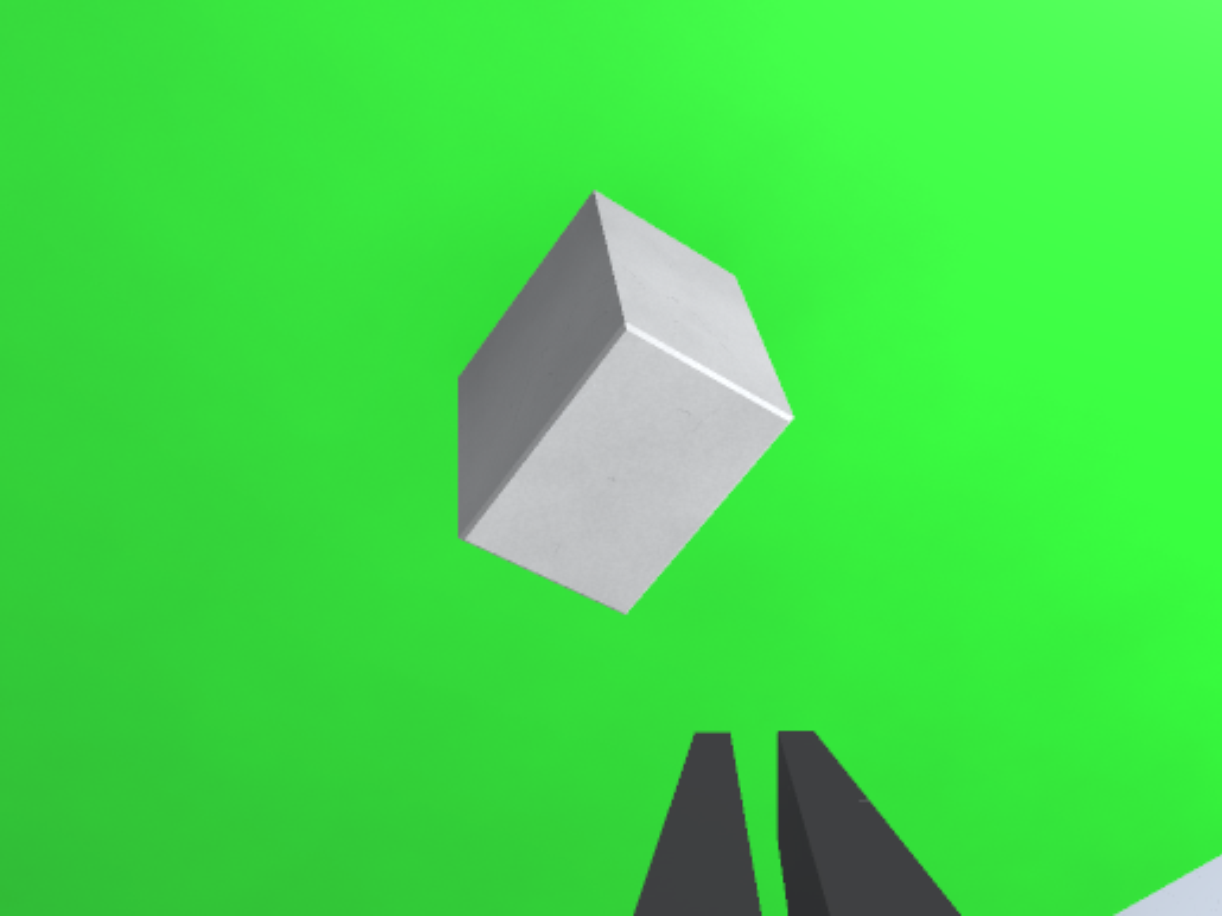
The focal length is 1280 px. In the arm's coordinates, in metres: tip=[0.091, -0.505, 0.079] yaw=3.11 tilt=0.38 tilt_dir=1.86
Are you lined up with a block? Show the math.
Block: pixel (611, 409)
Spot straight below the gripper: (643, 345)
Offset right in the picture ≈ -0.007 m
Offset up in the picture ≈ -0.012 m
Picture right, in the arm's axes = (cos(yaw), sin(yaw)) = (cos(3.11), sin(3.11)) = (-1.000, 0.032)
Picture up, in the arm's axes = (-sin(yaw), cos(yaw)) = (-0.032, -1.000)
Move = offset right · picture right + offset up · picture up = -0.007 · (-1.000, 0.032) + (-0.012) · (-0.032, -1.000) = (0.007, 0.012) m
New position = tip + move = (0.091, -0.505) + (0.007, 0.012) = (0.098, -0.493) m
Length of the move = √(0.007² + 0.012²) = 0.014 m
Lined up (within 0.02 m)? 0.014 < 0.02, so yes
